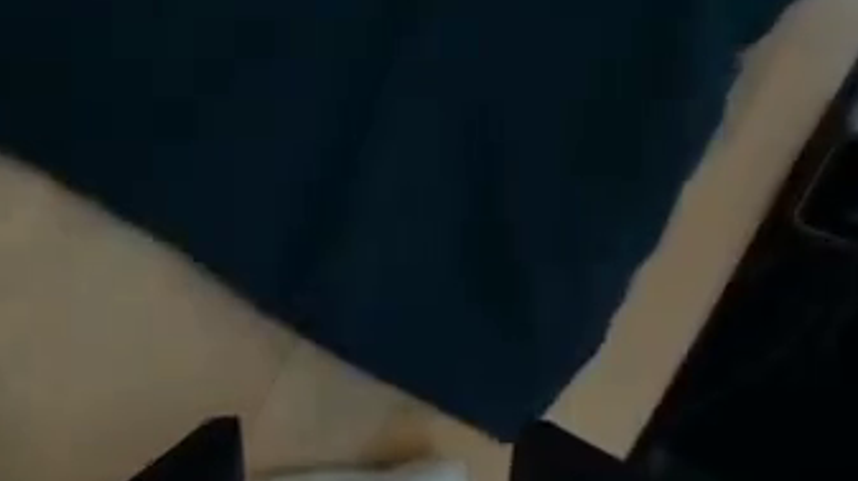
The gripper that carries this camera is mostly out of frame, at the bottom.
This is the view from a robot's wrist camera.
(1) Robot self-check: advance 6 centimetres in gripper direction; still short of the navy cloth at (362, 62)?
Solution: yes
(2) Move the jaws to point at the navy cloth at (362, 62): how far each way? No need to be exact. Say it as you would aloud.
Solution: left zero centimetres, up five centimetres
